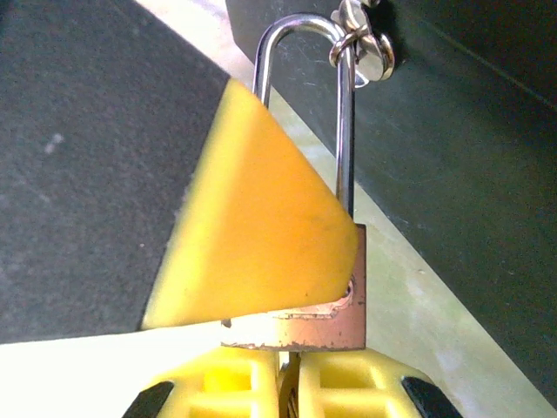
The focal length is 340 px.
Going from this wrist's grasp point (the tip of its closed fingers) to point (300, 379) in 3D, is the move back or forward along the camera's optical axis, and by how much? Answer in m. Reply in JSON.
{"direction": "back", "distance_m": 0.029}

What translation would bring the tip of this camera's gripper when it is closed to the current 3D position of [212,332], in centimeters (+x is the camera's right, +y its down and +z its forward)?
(-2.9, 1.2, 4.0)

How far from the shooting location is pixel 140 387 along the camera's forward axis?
128 mm

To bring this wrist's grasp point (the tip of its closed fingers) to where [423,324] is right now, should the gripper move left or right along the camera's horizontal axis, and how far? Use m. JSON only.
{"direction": "right", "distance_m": 0.049}

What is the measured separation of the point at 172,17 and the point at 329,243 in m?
0.257

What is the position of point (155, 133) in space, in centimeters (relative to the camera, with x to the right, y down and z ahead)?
(-1.7, -1.0, 4.4)

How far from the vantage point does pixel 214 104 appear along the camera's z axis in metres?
0.046

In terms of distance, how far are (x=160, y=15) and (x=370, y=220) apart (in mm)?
229

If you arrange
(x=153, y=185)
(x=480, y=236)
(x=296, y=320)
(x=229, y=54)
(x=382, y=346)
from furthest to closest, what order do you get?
(x=229, y=54), (x=382, y=346), (x=480, y=236), (x=296, y=320), (x=153, y=185)

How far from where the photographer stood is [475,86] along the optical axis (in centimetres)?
7.6

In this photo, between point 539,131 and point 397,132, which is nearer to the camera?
point 539,131

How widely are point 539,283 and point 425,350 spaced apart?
4.6cm

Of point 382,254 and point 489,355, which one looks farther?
point 382,254

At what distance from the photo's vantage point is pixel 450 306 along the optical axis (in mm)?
122

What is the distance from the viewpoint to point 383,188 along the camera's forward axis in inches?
5.35

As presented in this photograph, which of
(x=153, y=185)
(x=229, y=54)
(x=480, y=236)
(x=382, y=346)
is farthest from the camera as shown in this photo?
(x=229, y=54)

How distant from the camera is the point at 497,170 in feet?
0.265

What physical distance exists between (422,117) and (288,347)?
73 mm

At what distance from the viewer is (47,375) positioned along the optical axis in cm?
13.5

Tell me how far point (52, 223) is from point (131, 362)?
11.3 centimetres

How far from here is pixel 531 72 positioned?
6.3 cm

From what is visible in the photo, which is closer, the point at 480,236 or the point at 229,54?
the point at 480,236

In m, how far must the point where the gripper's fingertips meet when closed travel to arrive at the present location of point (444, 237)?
0.063

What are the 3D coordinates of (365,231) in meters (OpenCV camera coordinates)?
(0.017, 0.004, 0.070)

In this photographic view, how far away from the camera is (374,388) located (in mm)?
60

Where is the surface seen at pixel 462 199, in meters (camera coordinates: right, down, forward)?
(0.052, -0.003, 0.097)

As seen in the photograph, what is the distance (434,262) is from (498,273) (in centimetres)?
2.8
